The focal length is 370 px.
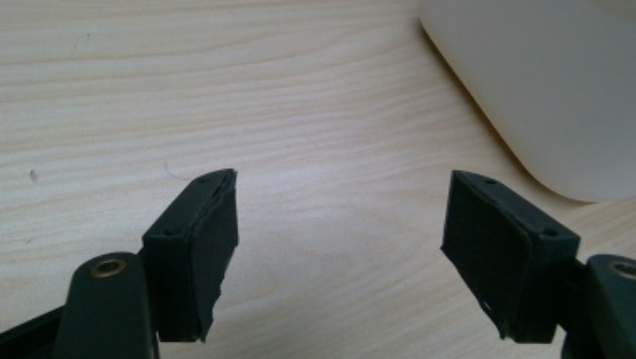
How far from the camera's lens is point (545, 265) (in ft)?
0.231

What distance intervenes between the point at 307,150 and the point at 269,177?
24mm

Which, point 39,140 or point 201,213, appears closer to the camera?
point 201,213

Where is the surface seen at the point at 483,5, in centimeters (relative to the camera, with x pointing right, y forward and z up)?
(8.1, 18.0, 8.5)

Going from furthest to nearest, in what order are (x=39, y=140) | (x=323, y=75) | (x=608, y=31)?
(x=323, y=75) → (x=39, y=140) → (x=608, y=31)

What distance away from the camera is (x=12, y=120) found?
0.518ft

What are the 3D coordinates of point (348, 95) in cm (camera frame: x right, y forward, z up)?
(1.7, 20.0, 4.6)

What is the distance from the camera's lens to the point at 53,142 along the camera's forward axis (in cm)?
15.6

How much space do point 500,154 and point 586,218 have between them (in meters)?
0.051

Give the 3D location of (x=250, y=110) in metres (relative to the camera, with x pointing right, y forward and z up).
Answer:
(-0.034, 0.183, 0.035)

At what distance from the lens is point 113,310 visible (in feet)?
0.181

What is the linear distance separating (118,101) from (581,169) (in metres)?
0.213

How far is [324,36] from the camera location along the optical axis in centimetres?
22.2

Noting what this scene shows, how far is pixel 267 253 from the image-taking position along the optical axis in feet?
0.483

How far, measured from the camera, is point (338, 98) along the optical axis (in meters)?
0.198

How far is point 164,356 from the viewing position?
0.398ft

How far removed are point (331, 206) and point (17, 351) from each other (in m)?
0.120

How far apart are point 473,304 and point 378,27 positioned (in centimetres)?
17.3

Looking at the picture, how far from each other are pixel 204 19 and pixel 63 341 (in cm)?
20.3

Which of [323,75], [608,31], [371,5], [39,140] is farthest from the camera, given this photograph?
[371,5]

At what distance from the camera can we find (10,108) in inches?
6.33

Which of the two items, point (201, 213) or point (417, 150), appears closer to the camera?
point (201, 213)

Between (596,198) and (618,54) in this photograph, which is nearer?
(618,54)
